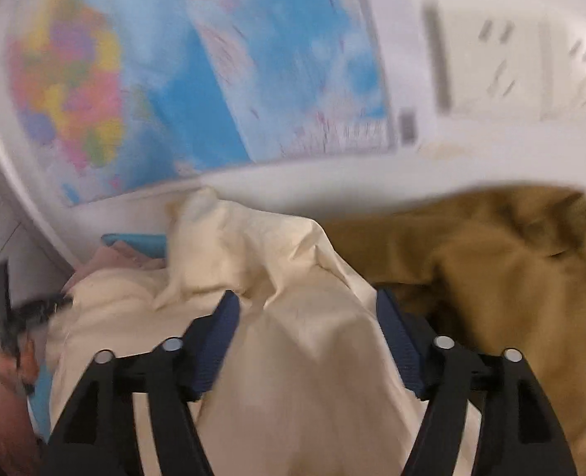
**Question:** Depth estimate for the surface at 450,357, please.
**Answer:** 2.4 in

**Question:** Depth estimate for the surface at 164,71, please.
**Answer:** 7.4 in

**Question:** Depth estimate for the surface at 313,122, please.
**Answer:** 7.5 in

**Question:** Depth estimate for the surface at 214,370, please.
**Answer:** 3.1 in

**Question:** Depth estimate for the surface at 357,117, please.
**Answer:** 7.0 in

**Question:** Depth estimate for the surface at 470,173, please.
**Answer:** 6.6 in

